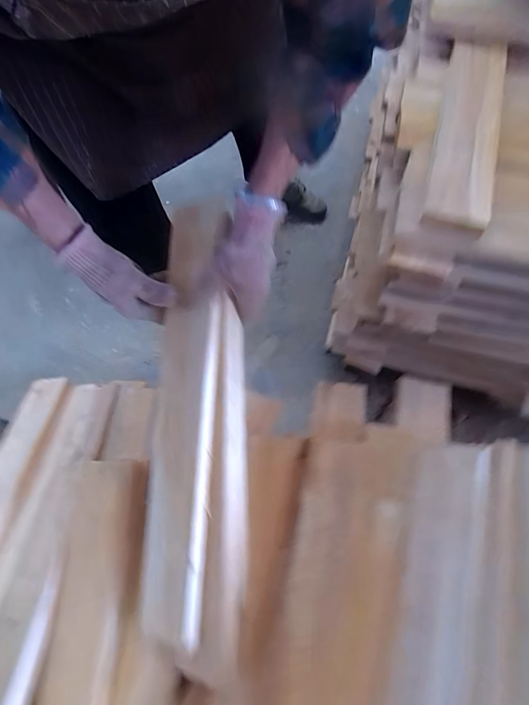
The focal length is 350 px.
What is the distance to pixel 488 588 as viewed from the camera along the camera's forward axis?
352 millimetres

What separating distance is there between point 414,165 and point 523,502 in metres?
0.410

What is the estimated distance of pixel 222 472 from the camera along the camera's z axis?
1.365 ft

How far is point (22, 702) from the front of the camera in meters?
0.394

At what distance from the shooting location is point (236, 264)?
39.6 centimetres

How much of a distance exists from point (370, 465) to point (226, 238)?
331 millimetres

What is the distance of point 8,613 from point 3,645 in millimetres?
31

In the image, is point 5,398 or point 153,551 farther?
point 5,398

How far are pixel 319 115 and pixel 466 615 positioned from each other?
1.678 feet

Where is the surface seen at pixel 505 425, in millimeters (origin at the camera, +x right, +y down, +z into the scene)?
(543, 165, 797)

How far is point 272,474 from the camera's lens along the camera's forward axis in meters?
0.482

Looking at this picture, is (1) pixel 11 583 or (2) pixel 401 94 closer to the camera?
(1) pixel 11 583

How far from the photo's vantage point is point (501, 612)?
1.125 feet

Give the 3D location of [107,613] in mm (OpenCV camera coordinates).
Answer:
(-193, 322, 436)

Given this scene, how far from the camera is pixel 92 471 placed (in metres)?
0.513

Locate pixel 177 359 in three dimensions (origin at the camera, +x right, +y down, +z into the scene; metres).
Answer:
(-0.106, 0.008, 0.430)

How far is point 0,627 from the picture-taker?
1.433 ft

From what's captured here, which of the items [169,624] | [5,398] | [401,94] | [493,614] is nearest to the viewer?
[493,614]

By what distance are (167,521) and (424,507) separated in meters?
0.298

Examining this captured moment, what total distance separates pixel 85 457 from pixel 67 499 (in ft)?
0.195

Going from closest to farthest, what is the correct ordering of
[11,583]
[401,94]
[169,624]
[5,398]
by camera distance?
[169,624] < [11,583] < [401,94] < [5,398]

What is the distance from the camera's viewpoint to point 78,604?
17.24 inches
